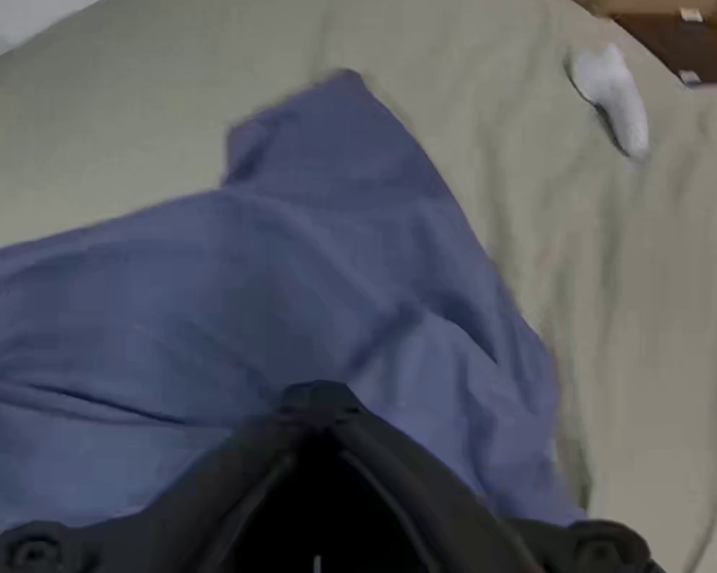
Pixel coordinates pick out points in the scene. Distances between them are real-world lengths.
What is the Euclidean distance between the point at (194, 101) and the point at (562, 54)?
around 440 millimeters

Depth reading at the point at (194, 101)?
around 424 millimeters

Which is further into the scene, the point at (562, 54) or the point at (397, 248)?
the point at (562, 54)

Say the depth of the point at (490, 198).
around 314 millimeters

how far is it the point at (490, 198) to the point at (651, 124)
around 213 millimeters

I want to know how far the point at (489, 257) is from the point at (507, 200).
around 56 millimeters

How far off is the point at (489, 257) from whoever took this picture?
around 290 millimeters

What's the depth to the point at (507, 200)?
around 311 millimeters

